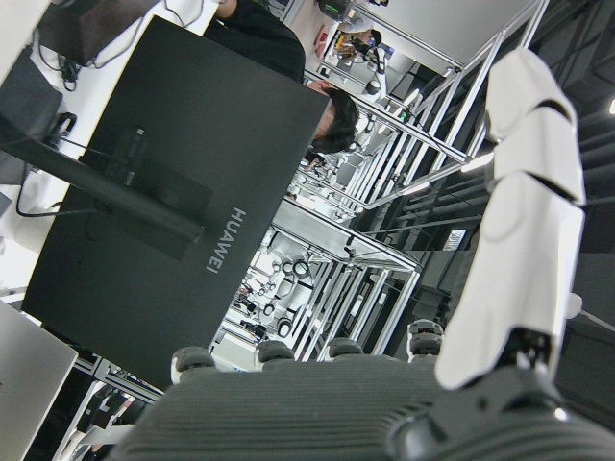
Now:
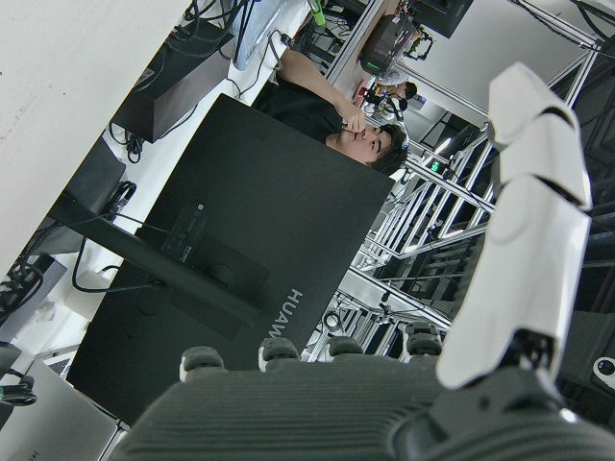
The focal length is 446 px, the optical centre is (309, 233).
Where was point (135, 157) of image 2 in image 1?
[72, 85]
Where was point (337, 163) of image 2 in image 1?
[274, 82]
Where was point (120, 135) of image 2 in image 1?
[53, 61]
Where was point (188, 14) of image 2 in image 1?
out of view
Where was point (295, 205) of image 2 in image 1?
[234, 125]
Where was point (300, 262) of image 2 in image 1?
[241, 181]
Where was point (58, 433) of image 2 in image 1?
[19, 364]
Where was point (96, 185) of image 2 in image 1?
[31, 111]
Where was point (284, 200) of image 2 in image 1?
[223, 120]
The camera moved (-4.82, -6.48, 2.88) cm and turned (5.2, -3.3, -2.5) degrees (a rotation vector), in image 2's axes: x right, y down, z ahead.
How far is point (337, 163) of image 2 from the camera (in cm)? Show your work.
In image 1: (274, 82)
Lens distortion: small
With the camera's turn undone = (274, 82) rotated by (-5.2, 3.3, 2.5) degrees = (306, 125)
Disparity in y = 125 - 163 = -38 px
Pixels from centre = 125 - 233 = -108 px
Depth = (focal length * move down - pixels from centre * move ahead) / disparity = (446 * (-6.48) - (-108) * 2.88) / (-38) = (-2890.08 - (-311.04)) / (-38) = -2579.04 / (-38) = 67.9 cm
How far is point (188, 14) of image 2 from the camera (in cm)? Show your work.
In image 1: out of view, so can't triangulate
Depth by eye ≈ 62.0 cm
